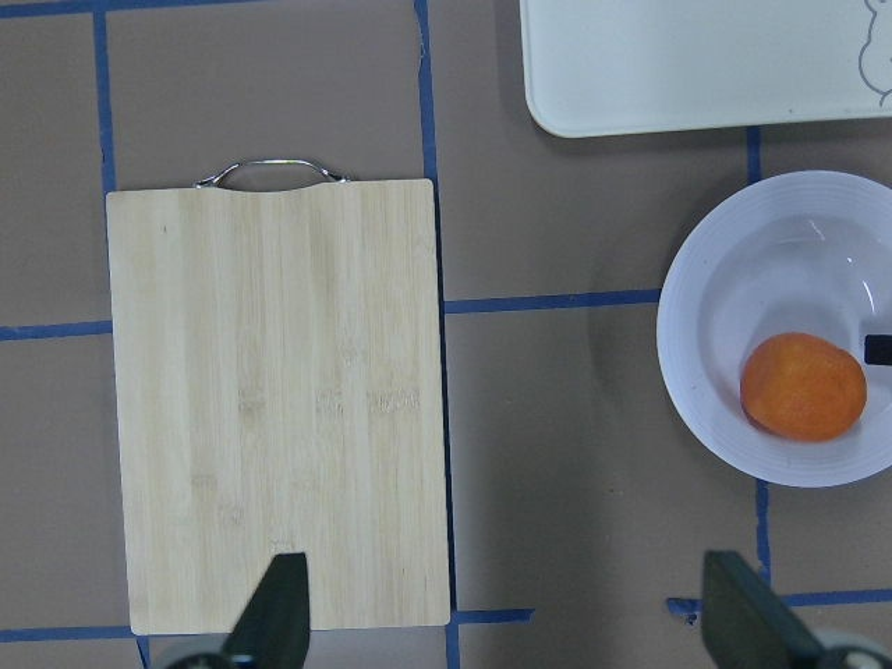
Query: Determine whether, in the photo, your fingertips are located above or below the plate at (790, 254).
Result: Below.
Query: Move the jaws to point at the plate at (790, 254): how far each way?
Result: 235 mm right, then 82 mm up.
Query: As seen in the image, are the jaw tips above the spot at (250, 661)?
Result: Yes.
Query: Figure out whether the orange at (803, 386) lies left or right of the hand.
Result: Right.
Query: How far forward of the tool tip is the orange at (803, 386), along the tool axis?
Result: 267 mm.
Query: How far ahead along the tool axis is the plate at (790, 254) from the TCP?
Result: 326 mm.
